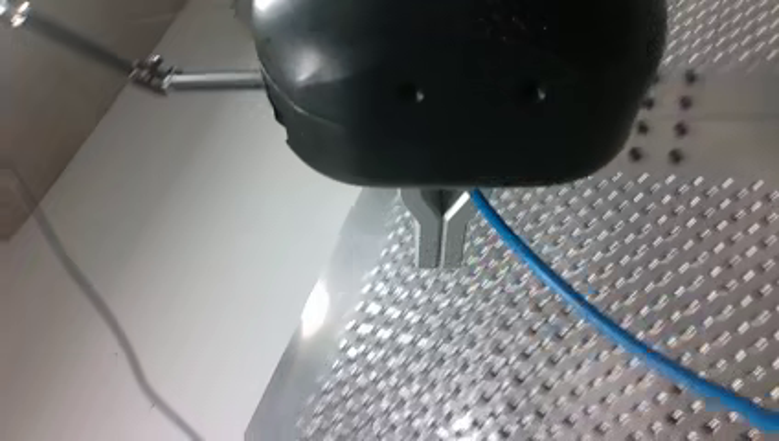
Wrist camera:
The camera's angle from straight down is 46°.
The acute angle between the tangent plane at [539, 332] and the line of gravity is 90°.
